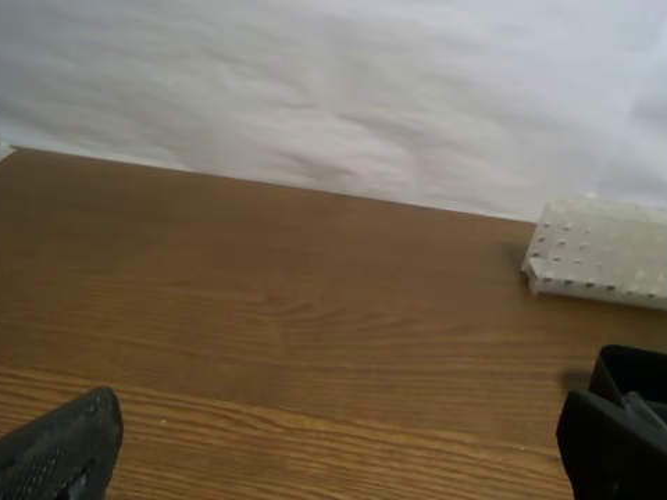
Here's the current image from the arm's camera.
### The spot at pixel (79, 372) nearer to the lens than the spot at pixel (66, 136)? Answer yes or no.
yes

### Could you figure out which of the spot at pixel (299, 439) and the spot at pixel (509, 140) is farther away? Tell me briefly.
The spot at pixel (509, 140), I'd say.

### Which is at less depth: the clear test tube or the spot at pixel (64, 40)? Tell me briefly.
This image doesn't seem to have a clear test tube in it.

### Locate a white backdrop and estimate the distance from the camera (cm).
(346, 84), 57 centimeters

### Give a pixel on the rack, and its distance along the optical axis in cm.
(631, 253), 45 centimeters

